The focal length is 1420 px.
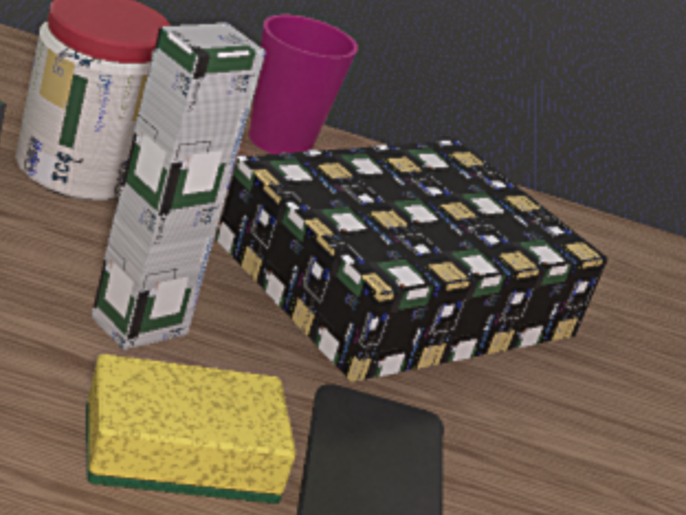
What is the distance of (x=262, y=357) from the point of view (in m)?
0.854

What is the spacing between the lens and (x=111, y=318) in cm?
82.3

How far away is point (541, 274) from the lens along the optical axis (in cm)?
91.2

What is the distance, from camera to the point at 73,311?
0.839 metres

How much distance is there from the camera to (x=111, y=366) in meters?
0.745

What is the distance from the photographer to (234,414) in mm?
740

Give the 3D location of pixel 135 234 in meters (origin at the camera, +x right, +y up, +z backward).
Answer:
(-0.116, 0.013, -0.793)

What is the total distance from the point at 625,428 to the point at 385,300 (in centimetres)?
18.6

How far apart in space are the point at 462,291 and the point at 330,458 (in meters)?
0.153

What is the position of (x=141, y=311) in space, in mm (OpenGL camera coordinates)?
(-115, -31, -811)

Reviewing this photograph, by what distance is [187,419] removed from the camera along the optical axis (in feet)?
2.382

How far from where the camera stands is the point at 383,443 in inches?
31.54

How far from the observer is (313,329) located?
0.880m

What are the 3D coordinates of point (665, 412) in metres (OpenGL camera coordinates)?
(0.208, -0.100, -0.929)
